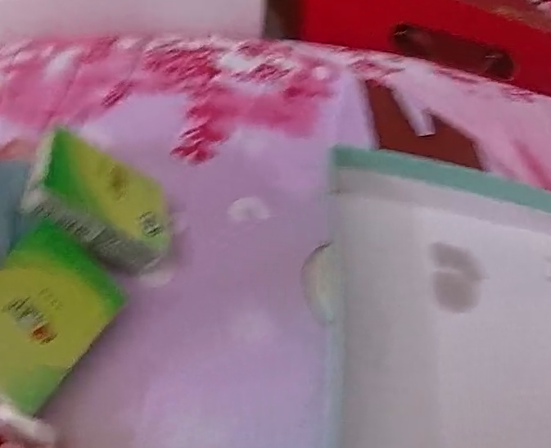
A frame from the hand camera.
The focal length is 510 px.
The spot at column 303, row 356 is how far from the camera (cm)? 20.2cm.
The spot at column 263, row 326 is how far from the camera (cm)? 20.9cm.
The spot at column 79, row 92 is how far from the camera (cm)? 31.8cm.
